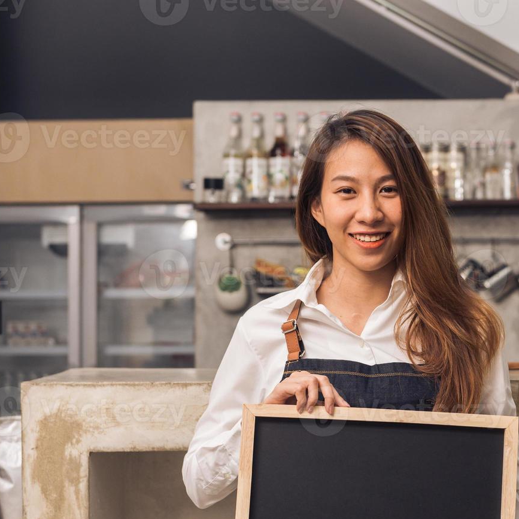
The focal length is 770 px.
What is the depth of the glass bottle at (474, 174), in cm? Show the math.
Edge pixels: (472, 141), (475, 199)
Physical size ≈ 28.4 cm
Apparent size = sqrt((475 - 472)^2 + (199 - 141)^2) = 58 px
Depth = focal length * physical size / apparent size = 770 * 28.4 / 58 = 377.0 cm
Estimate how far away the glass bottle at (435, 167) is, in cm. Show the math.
Edge pixels: (439, 143), (441, 197)
Physical size ≈ 26.5 cm
Apparent size = sqrt((441 - 439)^2 + (197 - 143)^2) = 54 px
Depth = focal length * physical size / apparent size = 770 * 26.5 / 54 = 377.9 cm
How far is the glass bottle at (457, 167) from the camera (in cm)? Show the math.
Edge pixels: (454, 142), (457, 200)
Physical size ≈ 28.3 cm
Apparent size = sqrt((457 - 454)^2 + (200 - 142)^2) = 58 px
Depth = focal length * physical size / apparent size = 770 * 28.3 / 58 = 375.7 cm
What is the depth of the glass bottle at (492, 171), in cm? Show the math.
Edge pixels: (490, 143), (493, 199)
Physical size ≈ 27.3 cm
Apparent size = sqrt((493 - 490)^2 + (199 - 143)^2) = 56 px
Depth = focal length * physical size / apparent size = 770 * 27.3 / 56 = 375.4 cm
